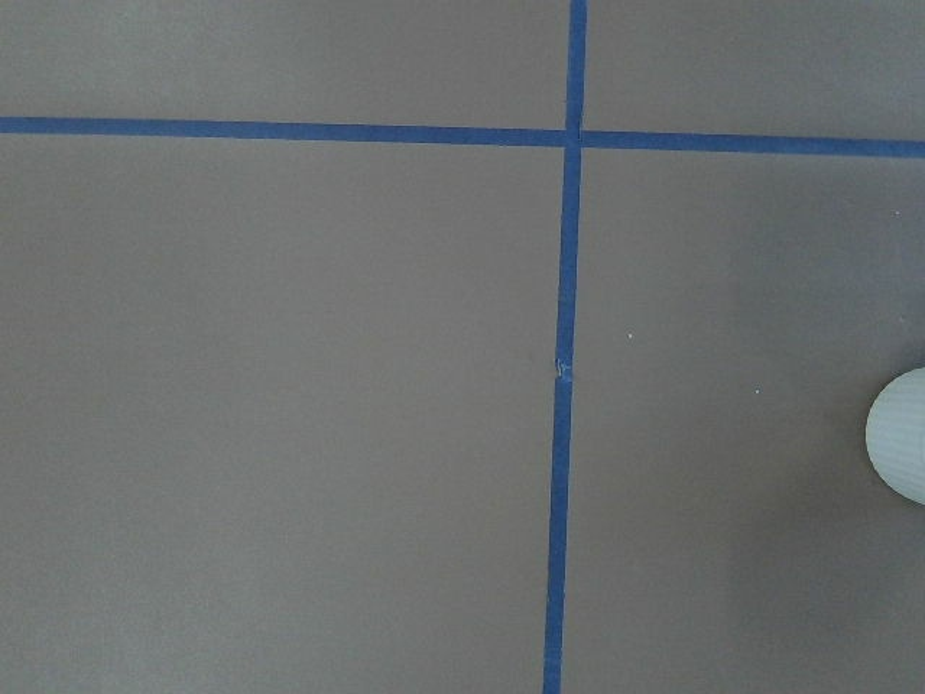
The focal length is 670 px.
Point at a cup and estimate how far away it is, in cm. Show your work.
Position in the image: (902, 451)
Edge pixels: (894, 379), (894, 490)
Span in the image = 490 - 379 = 111 px
True span: about 6.1 cm
Depth = focal length * true span / span in the image = 670 * 6.1 / 111 = 36.8 cm
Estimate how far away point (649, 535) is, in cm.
38.5
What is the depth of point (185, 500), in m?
0.396
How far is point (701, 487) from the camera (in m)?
0.384
